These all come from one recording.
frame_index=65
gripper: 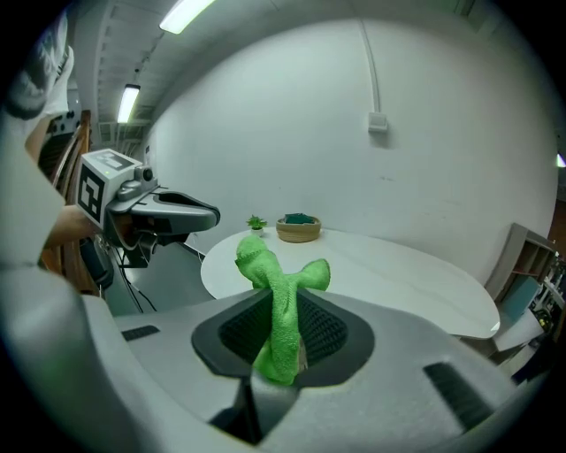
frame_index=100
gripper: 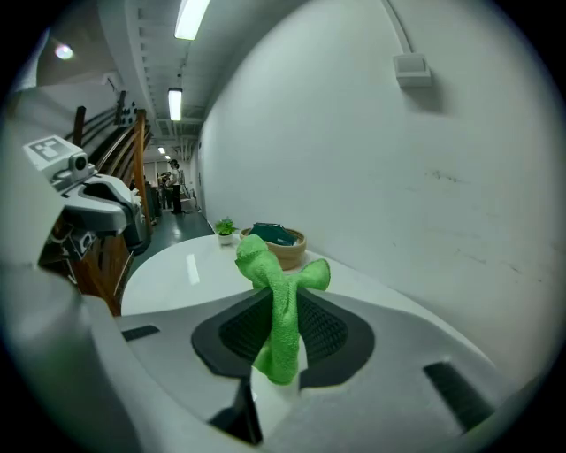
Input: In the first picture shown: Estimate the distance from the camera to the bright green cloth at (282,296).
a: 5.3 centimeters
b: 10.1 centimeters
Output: b
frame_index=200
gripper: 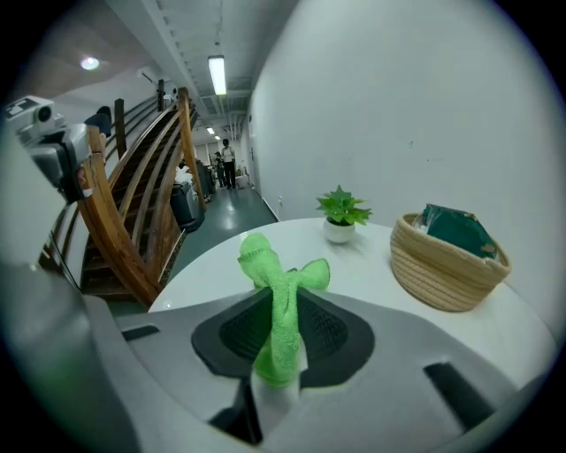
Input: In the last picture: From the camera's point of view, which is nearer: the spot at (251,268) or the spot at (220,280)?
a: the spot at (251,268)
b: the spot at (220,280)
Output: a
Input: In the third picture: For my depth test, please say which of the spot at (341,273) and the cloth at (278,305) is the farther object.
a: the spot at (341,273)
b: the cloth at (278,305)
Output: a
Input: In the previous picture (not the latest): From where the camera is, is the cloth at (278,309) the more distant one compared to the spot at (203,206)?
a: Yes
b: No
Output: b
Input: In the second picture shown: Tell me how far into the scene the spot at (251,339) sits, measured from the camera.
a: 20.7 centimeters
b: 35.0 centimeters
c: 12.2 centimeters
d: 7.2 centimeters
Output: d
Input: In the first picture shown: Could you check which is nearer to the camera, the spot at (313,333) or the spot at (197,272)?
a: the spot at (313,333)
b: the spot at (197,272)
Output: a
